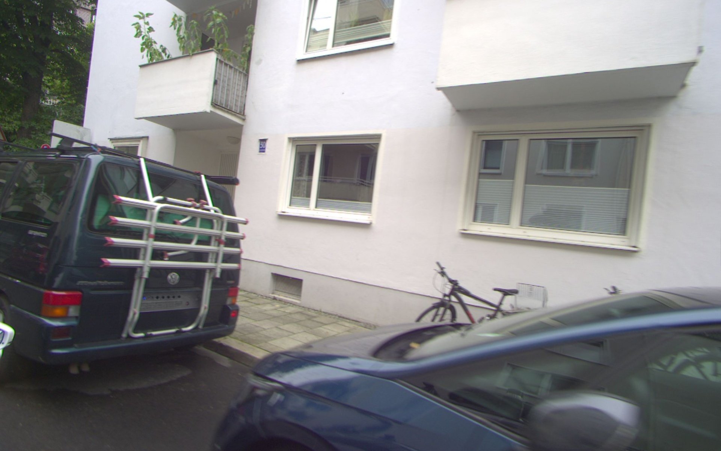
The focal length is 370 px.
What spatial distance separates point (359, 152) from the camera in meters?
8.40

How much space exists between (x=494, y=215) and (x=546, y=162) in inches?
120

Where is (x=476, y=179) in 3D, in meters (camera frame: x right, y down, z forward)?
(1.59, -0.75, 5.14)

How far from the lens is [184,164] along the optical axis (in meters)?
8.81

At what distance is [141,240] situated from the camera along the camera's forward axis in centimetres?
289

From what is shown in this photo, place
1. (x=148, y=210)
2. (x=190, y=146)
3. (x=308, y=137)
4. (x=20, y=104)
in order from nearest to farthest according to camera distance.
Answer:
(x=148, y=210), (x=308, y=137), (x=190, y=146), (x=20, y=104)

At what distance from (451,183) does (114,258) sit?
402 centimetres

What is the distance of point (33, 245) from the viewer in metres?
2.71

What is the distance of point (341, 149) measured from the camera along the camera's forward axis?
8361 mm

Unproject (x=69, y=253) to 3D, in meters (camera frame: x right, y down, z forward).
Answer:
(-2.08, 0.12, 2.64)

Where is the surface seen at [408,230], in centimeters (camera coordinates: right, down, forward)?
(68, -7, 550)

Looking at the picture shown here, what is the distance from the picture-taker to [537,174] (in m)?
8.38

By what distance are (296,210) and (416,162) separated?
241 centimetres

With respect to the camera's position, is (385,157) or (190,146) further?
(190,146)

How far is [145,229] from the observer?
291 centimetres

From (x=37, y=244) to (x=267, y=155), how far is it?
4.65m

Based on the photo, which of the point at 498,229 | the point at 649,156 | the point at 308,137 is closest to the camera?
the point at 649,156

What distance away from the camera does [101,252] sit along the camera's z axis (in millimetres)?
2802

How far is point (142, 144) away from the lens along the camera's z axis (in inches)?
357

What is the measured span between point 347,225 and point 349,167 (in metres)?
4.52

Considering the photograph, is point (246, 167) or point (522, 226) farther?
point (246, 167)

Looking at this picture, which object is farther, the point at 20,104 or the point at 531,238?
the point at 20,104

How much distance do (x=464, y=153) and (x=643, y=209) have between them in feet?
7.01
